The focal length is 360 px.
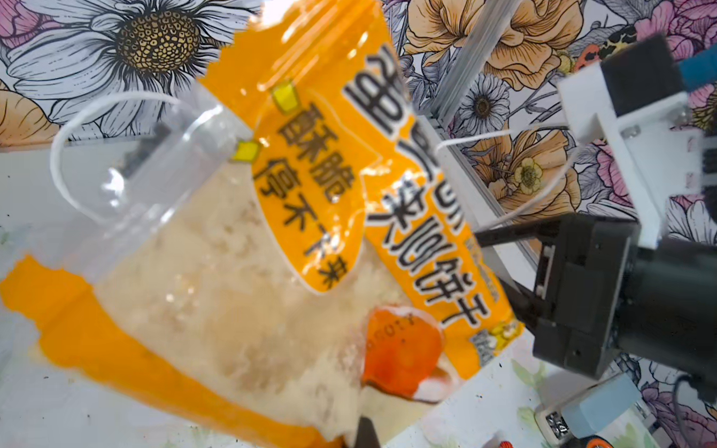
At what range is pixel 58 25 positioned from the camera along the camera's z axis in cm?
40.6

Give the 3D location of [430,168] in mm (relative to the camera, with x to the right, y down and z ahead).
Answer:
(16, -11, 81)

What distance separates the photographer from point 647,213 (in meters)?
0.170

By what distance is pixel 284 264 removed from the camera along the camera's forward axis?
72 mm

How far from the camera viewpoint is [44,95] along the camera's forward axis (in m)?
0.452

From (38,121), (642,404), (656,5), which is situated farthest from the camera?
(642,404)

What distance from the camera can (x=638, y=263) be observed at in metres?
0.171

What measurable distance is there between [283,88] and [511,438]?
0.510 m

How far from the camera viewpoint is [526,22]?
2.165 ft

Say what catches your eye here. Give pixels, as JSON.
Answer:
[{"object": "glossy orange-clear packet", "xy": [224, 285]}]

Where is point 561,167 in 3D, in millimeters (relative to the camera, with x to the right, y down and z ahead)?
(352, -92, 654)

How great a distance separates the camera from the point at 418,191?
0.082 metres

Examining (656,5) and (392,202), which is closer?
(392,202)

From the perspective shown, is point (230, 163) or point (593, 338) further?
point (593, 338)

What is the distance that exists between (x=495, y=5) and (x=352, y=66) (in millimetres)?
741

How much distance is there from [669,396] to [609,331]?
1.911 ft

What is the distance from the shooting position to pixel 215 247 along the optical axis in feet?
0.218

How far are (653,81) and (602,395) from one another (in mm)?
415
